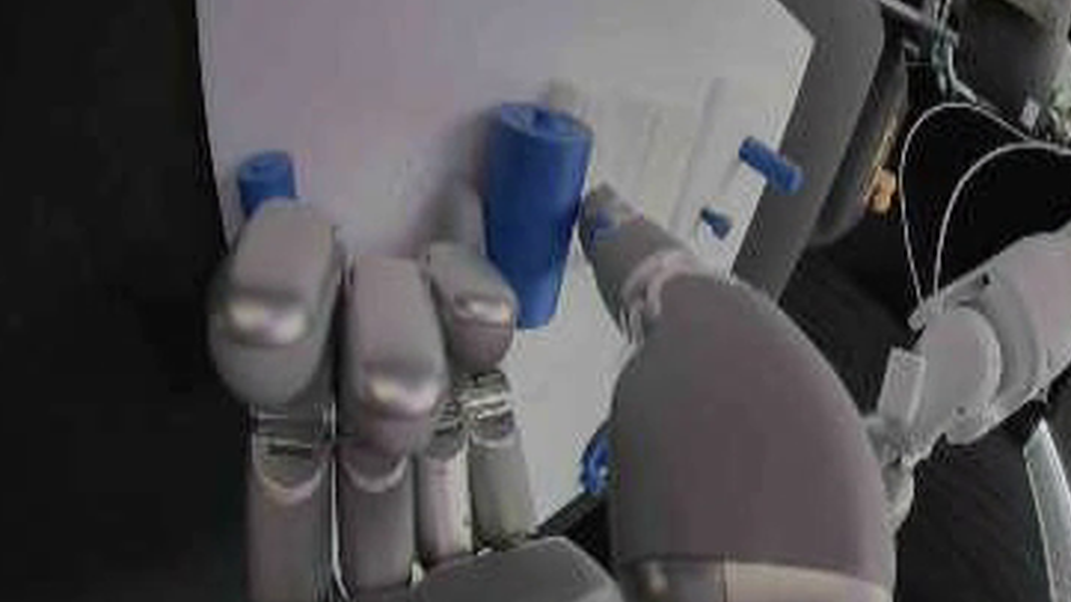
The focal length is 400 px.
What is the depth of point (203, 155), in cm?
7.8
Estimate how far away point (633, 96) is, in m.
0.159
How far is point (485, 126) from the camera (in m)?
0.125
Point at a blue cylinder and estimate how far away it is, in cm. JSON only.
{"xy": [535, 164], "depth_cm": 11.1}
